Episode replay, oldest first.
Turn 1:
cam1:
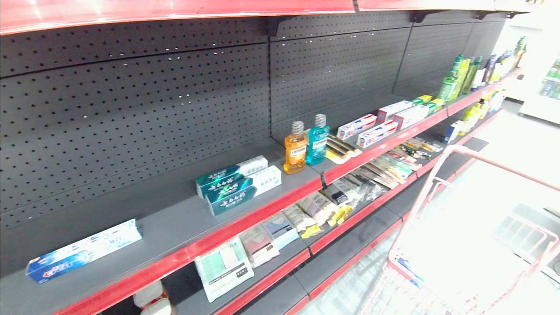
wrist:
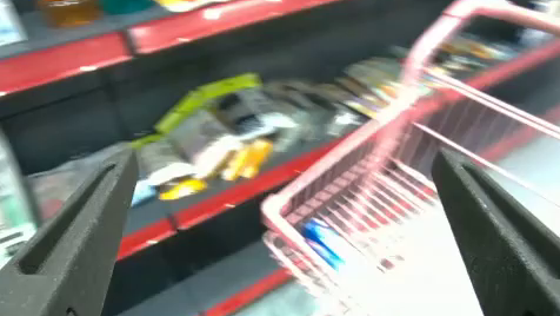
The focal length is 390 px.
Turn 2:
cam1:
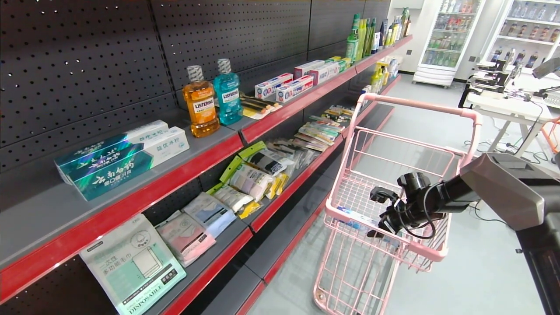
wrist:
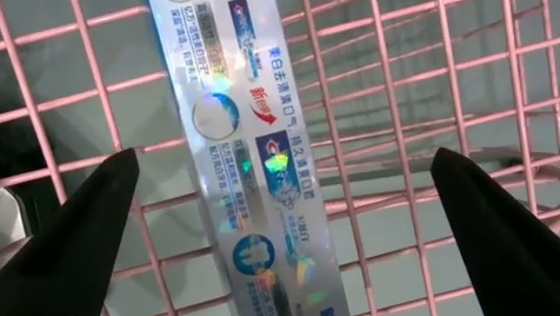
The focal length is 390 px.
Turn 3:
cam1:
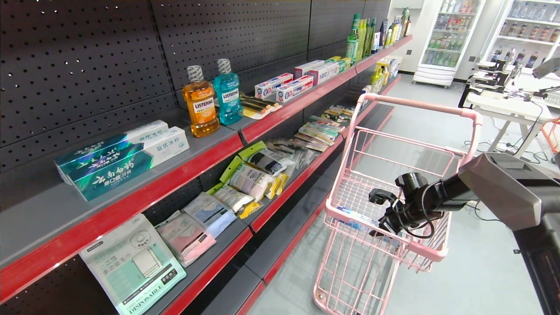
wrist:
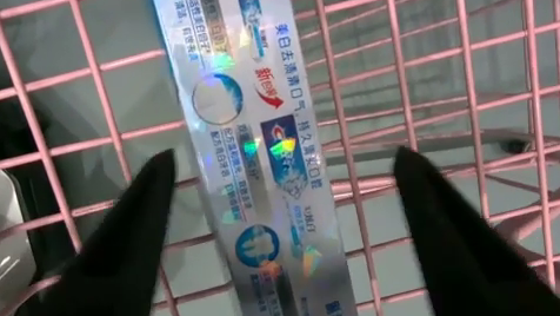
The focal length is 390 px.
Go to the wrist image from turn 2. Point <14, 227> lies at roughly 514 mm from the camera.
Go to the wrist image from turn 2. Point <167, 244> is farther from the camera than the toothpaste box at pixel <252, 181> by 670 mm.
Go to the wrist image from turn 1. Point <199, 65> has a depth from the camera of 1009 mm.
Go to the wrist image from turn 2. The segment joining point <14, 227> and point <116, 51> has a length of 369 mm.
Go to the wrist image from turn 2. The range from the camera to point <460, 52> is 750 mm.
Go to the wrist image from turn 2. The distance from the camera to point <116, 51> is 717 mm.
